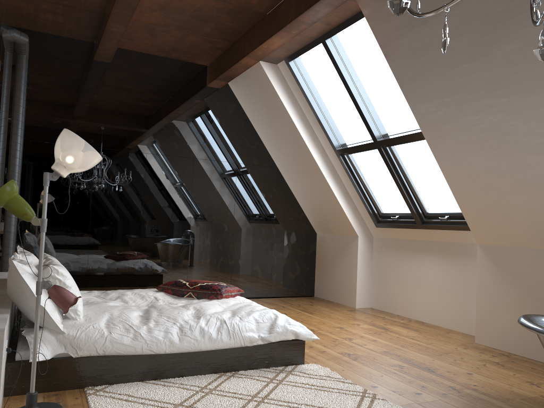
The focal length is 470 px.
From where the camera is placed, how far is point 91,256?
19.9 feet

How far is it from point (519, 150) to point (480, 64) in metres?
0.78

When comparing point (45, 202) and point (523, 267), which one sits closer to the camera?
point (45, 202)

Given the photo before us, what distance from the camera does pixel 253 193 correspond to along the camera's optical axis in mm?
7098

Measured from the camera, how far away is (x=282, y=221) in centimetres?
732

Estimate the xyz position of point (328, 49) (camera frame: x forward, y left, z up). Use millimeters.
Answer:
(5172, -615, 1694)

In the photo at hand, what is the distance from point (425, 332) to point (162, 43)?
4.72 metres

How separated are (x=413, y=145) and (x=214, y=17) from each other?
2.60 m

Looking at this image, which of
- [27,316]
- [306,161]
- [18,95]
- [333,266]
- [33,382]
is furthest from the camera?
[333,266]

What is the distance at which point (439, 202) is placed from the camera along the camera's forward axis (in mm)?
5379

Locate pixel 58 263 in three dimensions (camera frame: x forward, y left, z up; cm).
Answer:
(350, 158, -44)

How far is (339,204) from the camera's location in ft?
21.3

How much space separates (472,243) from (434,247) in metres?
0.55

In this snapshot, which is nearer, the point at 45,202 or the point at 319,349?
the point at 45,202

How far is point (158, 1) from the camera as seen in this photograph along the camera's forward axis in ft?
16.1

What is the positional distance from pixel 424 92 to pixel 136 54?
13.0 ft

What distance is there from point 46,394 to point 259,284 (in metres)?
4.40

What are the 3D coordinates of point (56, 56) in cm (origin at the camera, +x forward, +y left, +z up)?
(592, 271, 186)

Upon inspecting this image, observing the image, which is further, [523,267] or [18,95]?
[18,95]

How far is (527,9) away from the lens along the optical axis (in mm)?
3147

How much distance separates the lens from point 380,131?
5406 millimetres

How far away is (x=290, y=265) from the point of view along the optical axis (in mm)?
7357

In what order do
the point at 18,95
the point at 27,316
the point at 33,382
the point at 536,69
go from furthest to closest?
the point at 18,95, the point at 536,69, the point at 27,316, the point at 33,382
